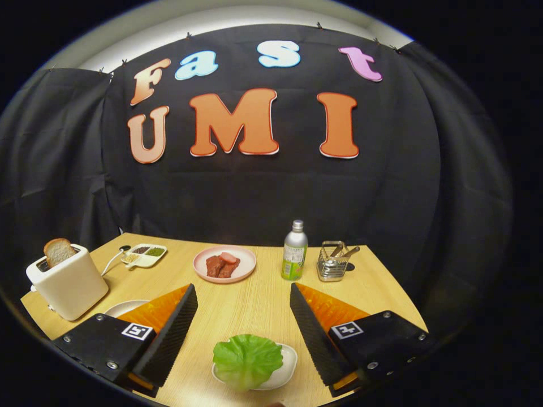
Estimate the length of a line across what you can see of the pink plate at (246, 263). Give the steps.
True size ≈ 20.2 cm
Edges: (193, 266), (256, 262)
Size in pixels = √((256 - 193)² + (266 - 262)²) = 63 px
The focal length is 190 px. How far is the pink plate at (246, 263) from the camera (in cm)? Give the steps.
Depth = focal length · true size / size in pixels = 190 · 20.2 / 63 = 60.9 cm
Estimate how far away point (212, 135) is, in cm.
71.5
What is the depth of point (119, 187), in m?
0.98
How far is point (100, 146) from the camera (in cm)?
88.3
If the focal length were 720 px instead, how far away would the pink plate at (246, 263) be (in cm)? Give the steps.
Depth = focal length · true size / size in pixels = 720 · 20.2 / 63 = 230.9 cm
